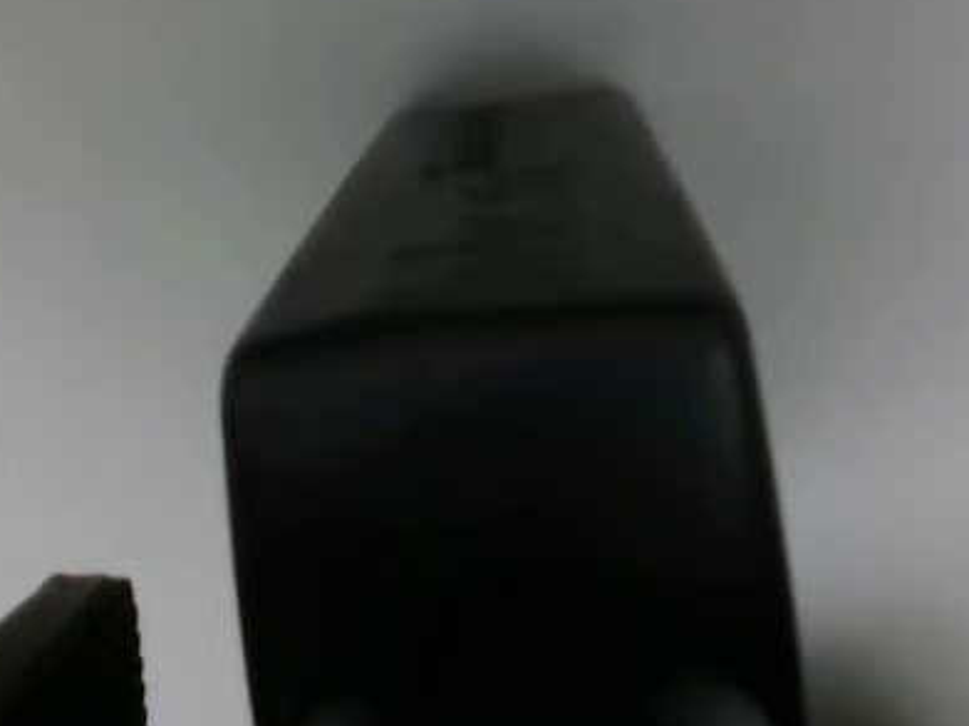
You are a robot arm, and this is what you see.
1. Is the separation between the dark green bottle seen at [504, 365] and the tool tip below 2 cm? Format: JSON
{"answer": false}
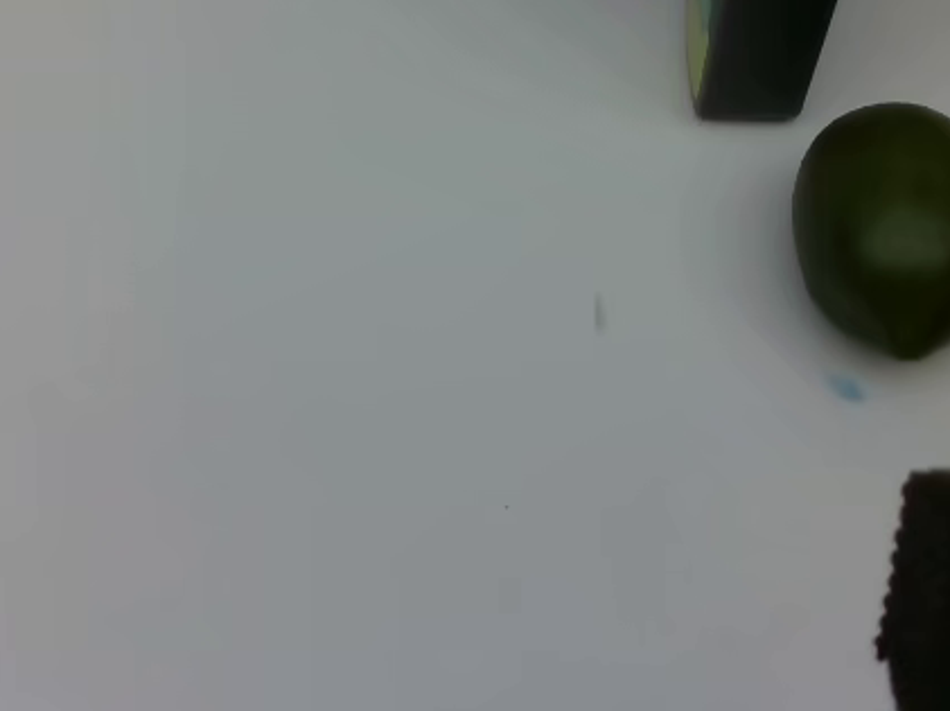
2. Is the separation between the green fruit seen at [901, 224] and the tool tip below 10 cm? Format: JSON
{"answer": false}
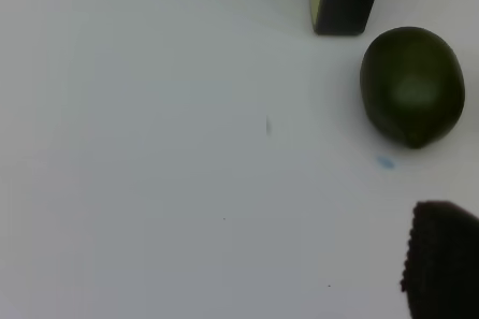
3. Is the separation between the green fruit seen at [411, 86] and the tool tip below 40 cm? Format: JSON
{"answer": true}
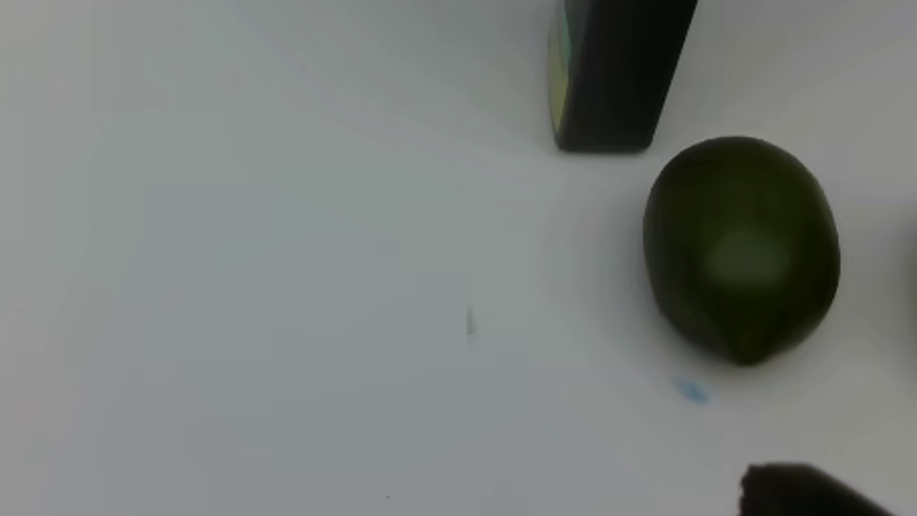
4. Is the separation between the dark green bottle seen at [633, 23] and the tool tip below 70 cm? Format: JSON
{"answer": true}
